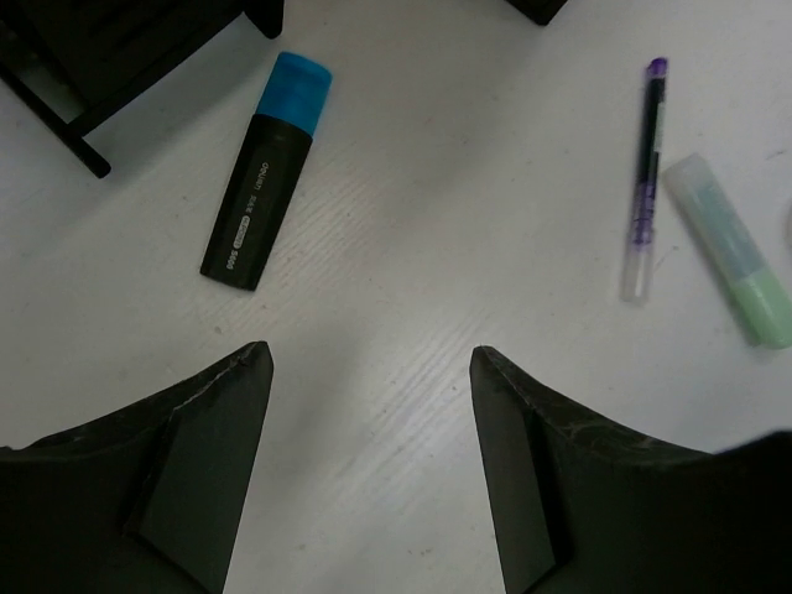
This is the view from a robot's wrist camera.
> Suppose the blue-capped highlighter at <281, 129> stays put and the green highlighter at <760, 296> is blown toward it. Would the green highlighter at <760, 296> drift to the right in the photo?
no
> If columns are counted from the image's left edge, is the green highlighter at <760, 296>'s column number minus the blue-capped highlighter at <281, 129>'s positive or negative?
positive
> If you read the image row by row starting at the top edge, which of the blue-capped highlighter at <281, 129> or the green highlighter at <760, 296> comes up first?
the blue-capped highlighter
